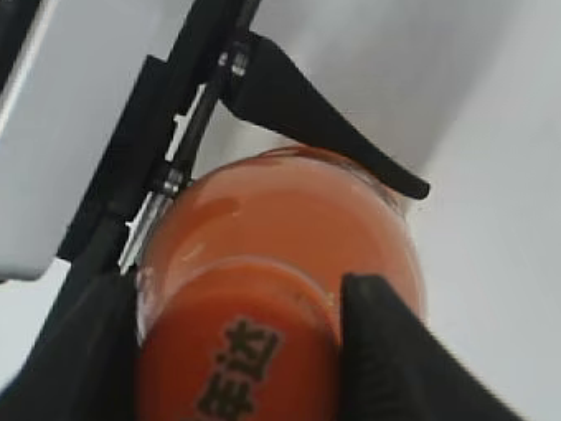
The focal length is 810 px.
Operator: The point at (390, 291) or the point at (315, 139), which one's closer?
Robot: point at (390, 291)
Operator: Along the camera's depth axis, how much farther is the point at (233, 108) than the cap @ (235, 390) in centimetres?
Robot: 13
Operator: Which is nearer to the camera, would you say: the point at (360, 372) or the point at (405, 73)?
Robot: point at (360, 372)
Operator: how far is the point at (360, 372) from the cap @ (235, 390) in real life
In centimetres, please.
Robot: 2
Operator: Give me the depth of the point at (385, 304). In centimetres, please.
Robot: 11
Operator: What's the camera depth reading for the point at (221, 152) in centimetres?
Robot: 34
